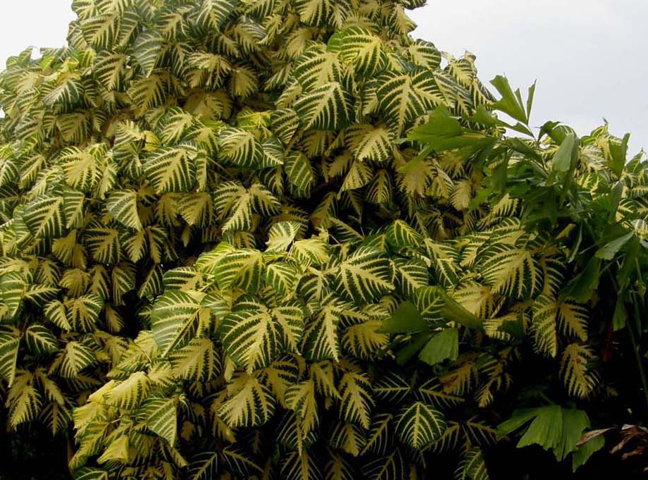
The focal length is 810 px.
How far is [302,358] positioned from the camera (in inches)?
87.6

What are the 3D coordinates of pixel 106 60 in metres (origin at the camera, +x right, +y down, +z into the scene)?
(-0.81, -0.67, 3.02)

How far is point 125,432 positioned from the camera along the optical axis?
2.25 m

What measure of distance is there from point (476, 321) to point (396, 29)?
1302 millimetres

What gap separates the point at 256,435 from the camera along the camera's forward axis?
2.45 meters

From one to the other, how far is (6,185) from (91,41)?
0.72 m

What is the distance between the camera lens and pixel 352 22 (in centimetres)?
274

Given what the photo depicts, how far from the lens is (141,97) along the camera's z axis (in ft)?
9.75

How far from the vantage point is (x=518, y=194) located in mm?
2075

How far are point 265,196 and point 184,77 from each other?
2.18ft

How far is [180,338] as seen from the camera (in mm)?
2069

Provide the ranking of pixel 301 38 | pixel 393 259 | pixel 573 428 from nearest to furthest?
pixel 573 428 < pixel 393 259 < pixel 301 38

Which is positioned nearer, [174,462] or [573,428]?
[573,428]

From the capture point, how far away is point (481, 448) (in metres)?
2.27

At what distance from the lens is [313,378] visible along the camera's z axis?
7.18 ft

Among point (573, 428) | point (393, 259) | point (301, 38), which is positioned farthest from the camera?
point (301, 38)

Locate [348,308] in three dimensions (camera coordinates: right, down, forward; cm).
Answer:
(6, 18, 213)

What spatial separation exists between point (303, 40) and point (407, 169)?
0.77 meters

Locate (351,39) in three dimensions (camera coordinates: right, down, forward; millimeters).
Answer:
(80, -589, 2408)

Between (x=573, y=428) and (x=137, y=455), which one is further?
(x=137, y=455)

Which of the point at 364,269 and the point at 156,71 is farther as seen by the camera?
the point at 156,71

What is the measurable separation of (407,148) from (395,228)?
364 millimetres

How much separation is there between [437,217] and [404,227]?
1.56 ft
